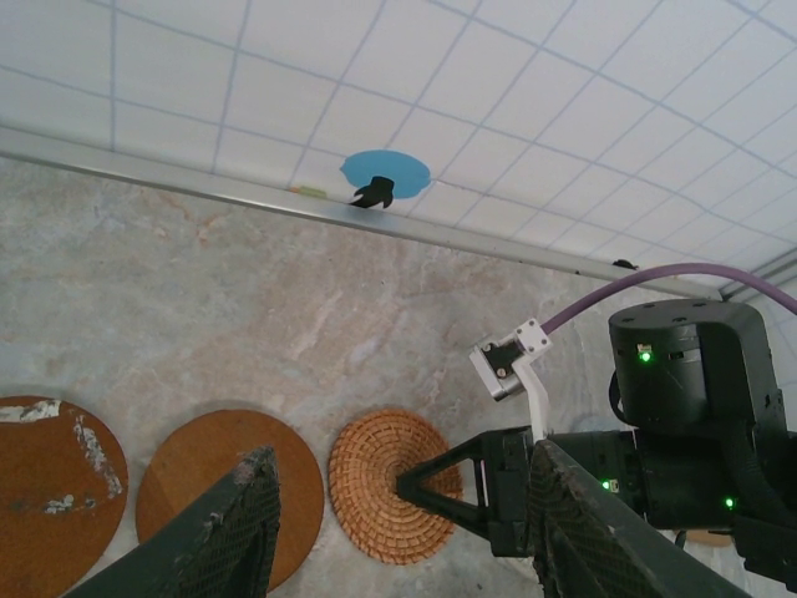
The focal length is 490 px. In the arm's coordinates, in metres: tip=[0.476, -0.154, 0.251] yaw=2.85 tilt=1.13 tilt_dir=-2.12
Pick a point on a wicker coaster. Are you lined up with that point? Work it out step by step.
Wicker coaster: pixel (369, 467)
Going straight down, the gripper lands at: (203, 570)
Gap right in the picture ≈ 0.098 m
Gap up in the picture ≈ 0.068 m
Picture right, in the arm's axes = (cos(yaw), sin(yaw)) = (cos(2.85), sin(2.85)) = (-0.958, 0.287)
Picture up, in the arm's axes = (-sin(yaw), cos(yaw)) = (-0.287, -0.958)
Move = gap right × picture right + gap up × picture up = 0.098 × (-0.958, 0.287) + 0.068 × (-0.287, -0.958) = (-0.113, -0.037) m
Goal = tip + move = (0.476, -0.154) + (-0.113, -0.037) = (0.363, -0.191) m
Distance to move = √((-0.113)² + (-0.037)²) = 0.119 m
Lined up (within 0.02 m)? 0.119 ≥ 0.02, so no
